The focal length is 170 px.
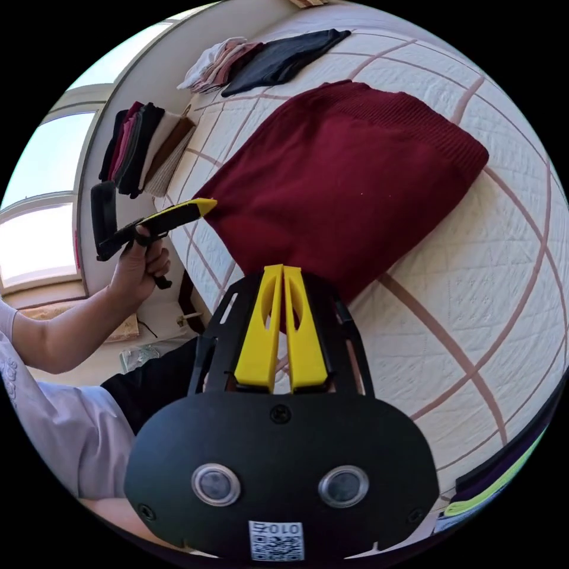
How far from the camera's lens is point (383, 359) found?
16.3 cm

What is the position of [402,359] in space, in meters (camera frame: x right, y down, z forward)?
(0.134, 0.079, 0.150)

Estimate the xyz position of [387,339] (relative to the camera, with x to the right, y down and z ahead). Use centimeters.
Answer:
(11.5, 5.5, 15.9)

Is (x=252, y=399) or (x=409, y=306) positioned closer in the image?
(x=252, y=399)

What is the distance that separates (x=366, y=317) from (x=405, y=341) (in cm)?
5.3

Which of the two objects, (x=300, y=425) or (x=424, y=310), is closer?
(x=300, y=425)

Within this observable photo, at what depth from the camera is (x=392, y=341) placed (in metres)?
0.156

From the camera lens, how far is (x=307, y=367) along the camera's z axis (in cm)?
6.3

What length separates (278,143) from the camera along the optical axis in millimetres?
174

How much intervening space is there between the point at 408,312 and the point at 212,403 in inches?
7.19

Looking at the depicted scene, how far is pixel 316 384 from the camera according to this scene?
61 mm

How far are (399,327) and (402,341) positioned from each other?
0.056 feet

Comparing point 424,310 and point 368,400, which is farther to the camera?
point 424,310

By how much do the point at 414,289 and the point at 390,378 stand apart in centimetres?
10.8

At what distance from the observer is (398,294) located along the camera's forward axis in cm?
14.7

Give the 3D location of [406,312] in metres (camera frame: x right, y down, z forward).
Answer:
(0.128, 0.023, 0.144)

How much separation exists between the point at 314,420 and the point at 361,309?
15.0 cm

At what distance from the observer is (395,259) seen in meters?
0.142

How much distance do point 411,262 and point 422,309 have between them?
1.94 inches

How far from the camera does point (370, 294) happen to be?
0.164 meters

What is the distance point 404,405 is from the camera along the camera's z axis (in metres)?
0.146
